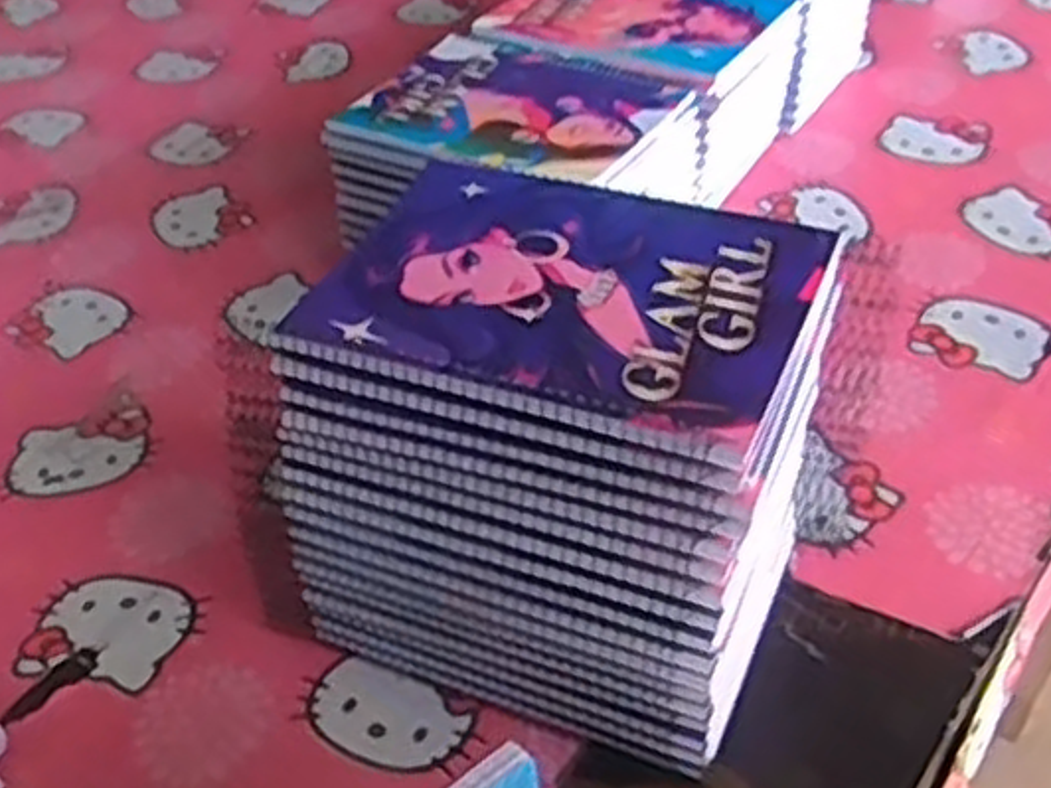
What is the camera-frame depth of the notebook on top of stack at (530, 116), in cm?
81.9
